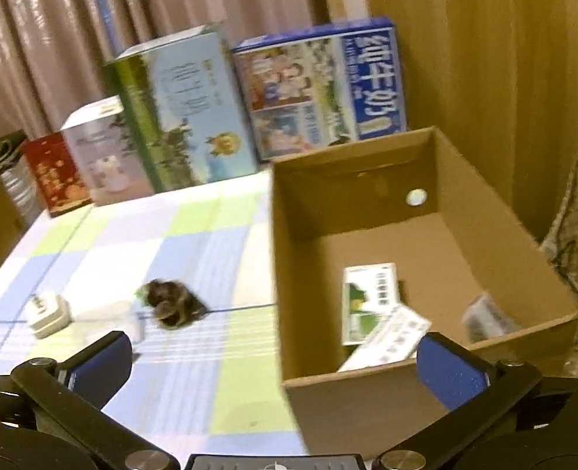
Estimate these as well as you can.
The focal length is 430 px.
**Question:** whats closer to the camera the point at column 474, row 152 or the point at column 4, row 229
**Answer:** The point at column 474, row 152

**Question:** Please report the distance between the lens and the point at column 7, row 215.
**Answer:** Approx. 4.7 feet

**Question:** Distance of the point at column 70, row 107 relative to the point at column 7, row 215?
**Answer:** Approx. 1.8 feet

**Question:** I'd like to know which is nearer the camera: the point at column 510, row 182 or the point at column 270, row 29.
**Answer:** The point at column 510, row 182

